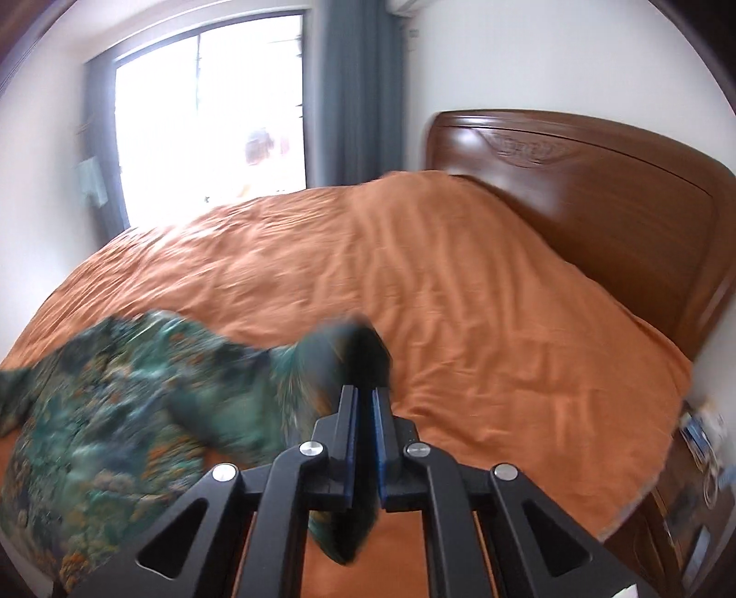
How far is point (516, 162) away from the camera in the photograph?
0.815 m

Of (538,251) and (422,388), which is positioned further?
(538,251)

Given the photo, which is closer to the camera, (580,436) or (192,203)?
(580,436)

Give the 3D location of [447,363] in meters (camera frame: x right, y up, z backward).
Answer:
(0.129, -0.071, -0.412)

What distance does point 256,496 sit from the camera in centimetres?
6.1

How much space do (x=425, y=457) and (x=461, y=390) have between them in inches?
12.92

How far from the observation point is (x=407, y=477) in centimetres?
6.9

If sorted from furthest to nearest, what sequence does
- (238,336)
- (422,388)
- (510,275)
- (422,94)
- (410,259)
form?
(422,94), (410,259), (510,275), (238,336), (422,388)

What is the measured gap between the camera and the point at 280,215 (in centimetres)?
107.6

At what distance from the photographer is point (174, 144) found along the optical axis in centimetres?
178.6

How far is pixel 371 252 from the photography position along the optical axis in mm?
732

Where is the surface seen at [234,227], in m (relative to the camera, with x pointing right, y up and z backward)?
(-0.491, 0.347, -0.970)

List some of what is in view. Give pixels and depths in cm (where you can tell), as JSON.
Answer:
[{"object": "brown wooden headboard", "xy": [598, 193]}, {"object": "garment", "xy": [119, 396]}, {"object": "bed", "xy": [460, 285], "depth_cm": 56.5}]

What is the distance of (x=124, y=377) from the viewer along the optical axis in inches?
13.85

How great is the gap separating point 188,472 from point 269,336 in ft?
0.879

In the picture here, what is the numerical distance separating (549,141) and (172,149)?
279.1 cm

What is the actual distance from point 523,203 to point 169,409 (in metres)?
1.128

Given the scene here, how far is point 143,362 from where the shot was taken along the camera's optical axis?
1.255ft
